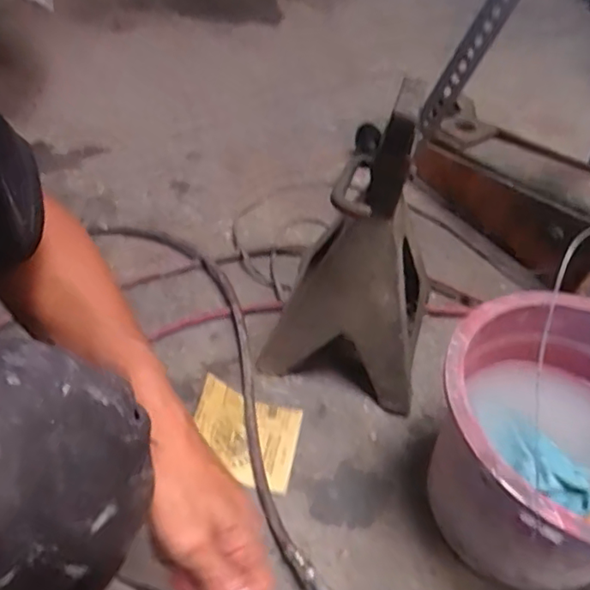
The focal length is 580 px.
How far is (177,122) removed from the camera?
138.0cm

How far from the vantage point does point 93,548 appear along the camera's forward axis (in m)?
0.276

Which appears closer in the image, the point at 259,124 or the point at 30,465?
the point at 30,465

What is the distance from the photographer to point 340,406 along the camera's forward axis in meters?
0.781

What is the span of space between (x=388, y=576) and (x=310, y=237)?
1.915 ft

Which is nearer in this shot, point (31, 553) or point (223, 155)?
point (31, 553)

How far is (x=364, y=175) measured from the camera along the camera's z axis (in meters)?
1.118

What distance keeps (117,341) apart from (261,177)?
2.535 ft

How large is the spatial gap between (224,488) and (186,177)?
907 millimetres

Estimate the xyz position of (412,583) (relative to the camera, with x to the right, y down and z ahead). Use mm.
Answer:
(128, 315, 627)

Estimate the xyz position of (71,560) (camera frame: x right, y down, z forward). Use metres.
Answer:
(-0.105, 0.125, 0.270)

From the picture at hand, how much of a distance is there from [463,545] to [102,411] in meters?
0.492

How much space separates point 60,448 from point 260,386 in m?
0.543

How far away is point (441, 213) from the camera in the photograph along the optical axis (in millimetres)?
1122

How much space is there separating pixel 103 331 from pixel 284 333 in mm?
412

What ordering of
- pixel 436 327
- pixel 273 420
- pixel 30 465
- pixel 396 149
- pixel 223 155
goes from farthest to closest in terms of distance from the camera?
pixel 223 155 > pixel 436 327 > pixel 273 420 > pixel 396 149 > pixel 30 465

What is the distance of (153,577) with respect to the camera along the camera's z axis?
0.592m

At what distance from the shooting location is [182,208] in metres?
1.049

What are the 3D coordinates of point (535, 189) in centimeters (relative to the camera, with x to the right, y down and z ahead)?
(40.4, -17.8, 96.7)

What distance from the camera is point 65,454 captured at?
0.845 feet

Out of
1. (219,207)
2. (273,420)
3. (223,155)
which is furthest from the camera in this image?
(223,155)

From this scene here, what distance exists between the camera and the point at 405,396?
2.516ft
